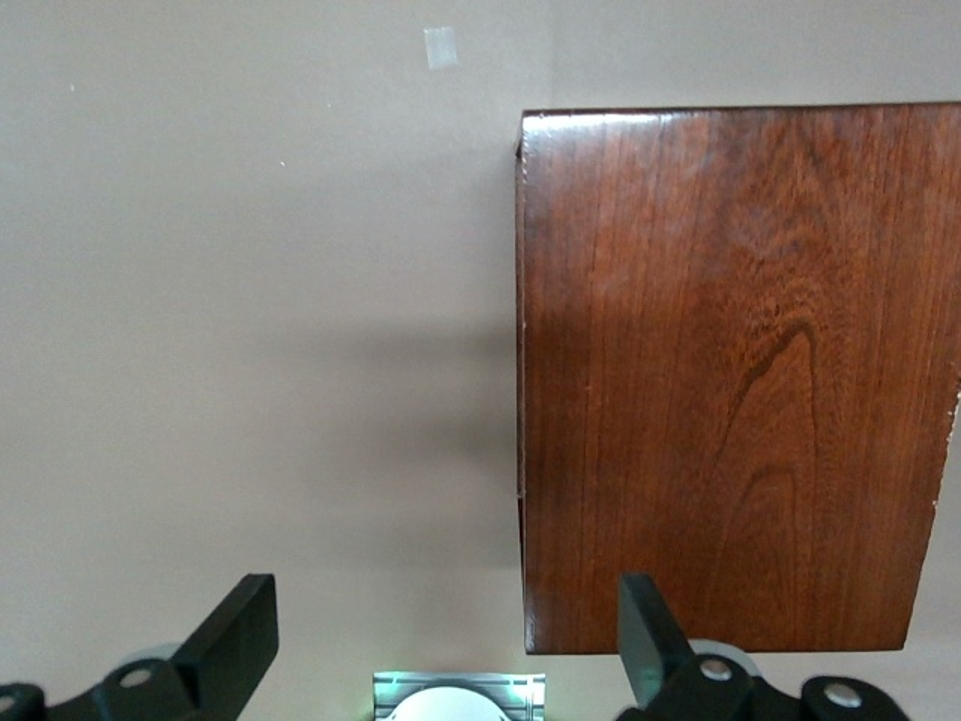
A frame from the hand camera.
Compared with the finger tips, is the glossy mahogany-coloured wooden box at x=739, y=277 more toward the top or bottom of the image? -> top
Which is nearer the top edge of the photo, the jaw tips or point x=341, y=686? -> the jaw tips
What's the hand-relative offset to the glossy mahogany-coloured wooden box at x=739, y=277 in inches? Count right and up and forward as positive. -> [+5.9, +3.8, +6.5]
